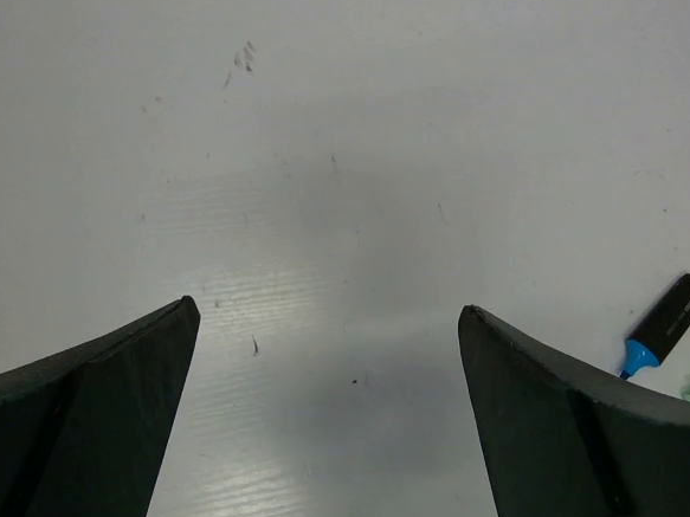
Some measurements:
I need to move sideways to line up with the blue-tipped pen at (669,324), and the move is 0.239 m right.
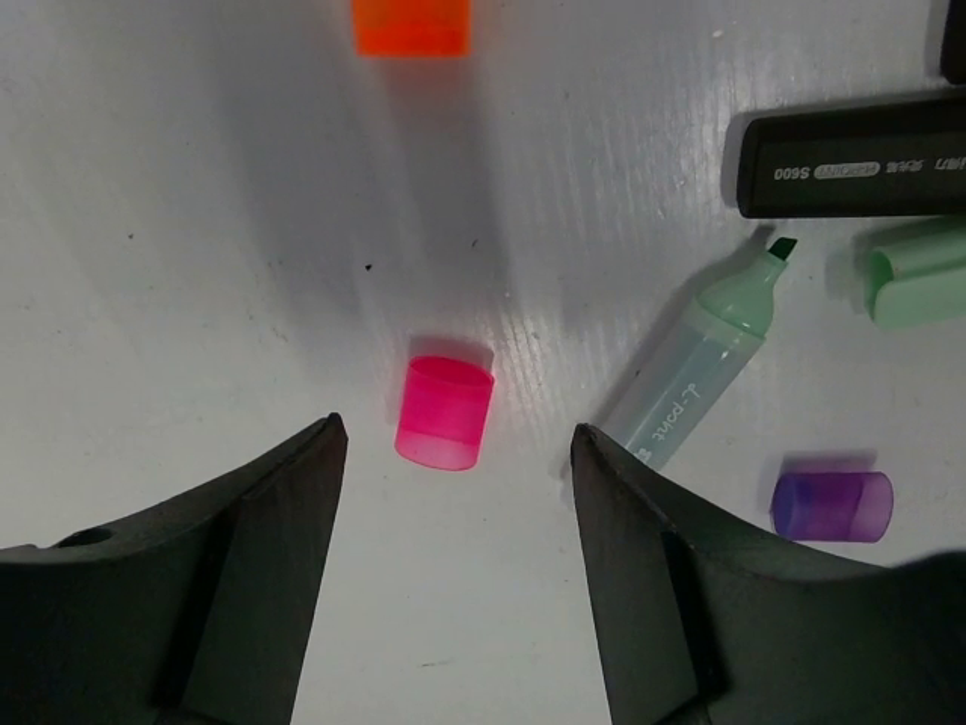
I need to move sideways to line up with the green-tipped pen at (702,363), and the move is 0.067 m right.
